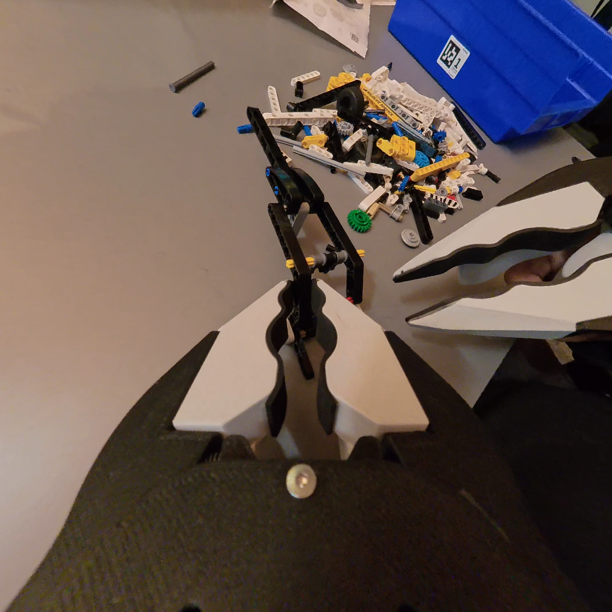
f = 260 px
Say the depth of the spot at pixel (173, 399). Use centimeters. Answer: 7.0 cm
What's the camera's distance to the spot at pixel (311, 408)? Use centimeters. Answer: 15.5 cm
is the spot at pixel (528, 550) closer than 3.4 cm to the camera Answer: no
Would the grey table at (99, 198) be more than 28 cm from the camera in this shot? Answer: no
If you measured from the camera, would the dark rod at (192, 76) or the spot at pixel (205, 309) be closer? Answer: the spot at pixel (205, 309)
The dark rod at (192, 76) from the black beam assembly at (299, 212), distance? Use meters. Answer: 0.194 m
